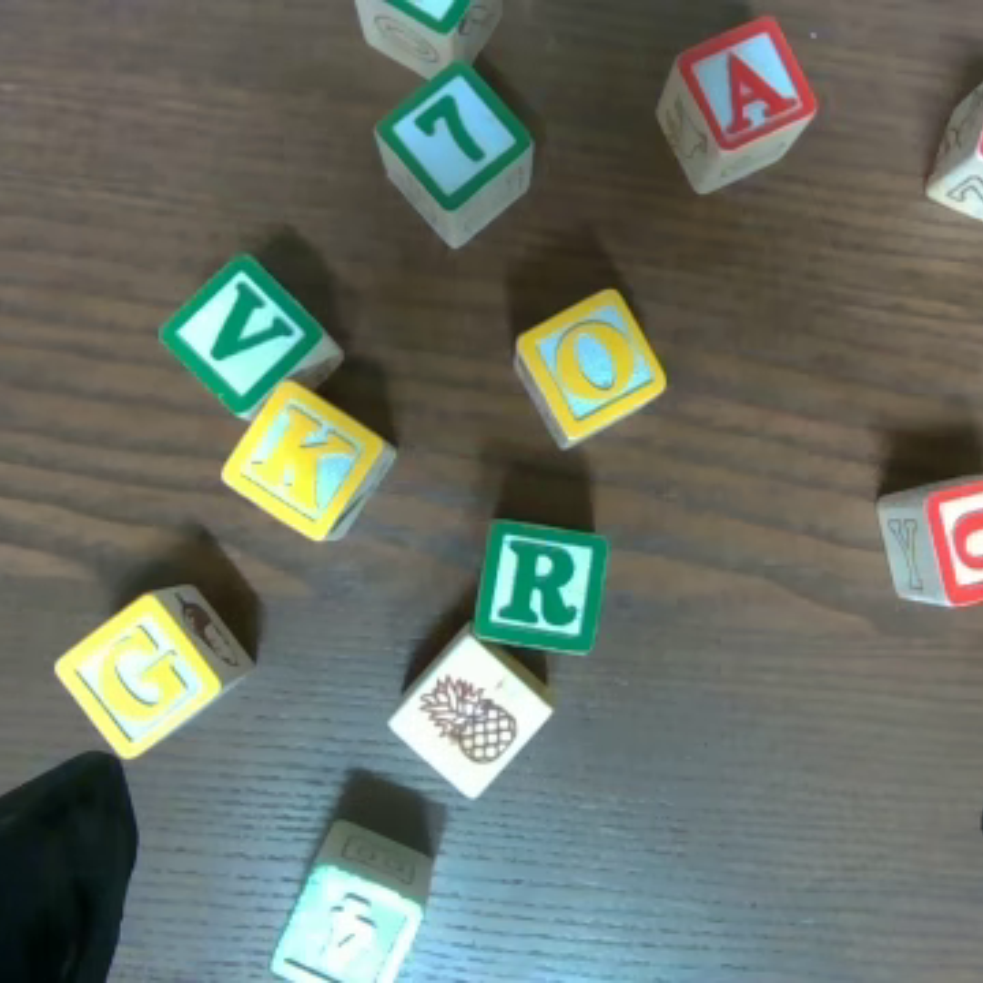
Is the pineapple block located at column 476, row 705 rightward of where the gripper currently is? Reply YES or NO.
NO
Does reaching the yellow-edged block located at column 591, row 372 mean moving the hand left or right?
Relative to my fingers, the yellow-edged block located at column 591, row 372 is on my right.
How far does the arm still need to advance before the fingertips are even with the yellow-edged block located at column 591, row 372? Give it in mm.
Looking down the gripper's axis, the fingertips are behind the yellow-edged block located at column 591, row 372 by 144 millimetres.
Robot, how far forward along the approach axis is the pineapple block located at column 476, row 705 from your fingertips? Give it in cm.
The forward offset of the pineapple block located at column 476, row 705 from the gripper's fingertips along the gripper's axis is 10 centimetres.
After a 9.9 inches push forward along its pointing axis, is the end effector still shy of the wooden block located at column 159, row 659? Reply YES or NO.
NO
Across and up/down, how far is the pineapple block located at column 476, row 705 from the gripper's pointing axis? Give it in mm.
In the gripper's own frame, pointing the fingers straight at the pineapple block located at column 476, row 705 calls for a shift of 18 millimetres left and 71 millimetres down.
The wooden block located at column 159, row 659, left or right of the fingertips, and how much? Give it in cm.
To line the gripper up with the wooden block located at column 159, row 659, it needs to move 9 centimetres left.
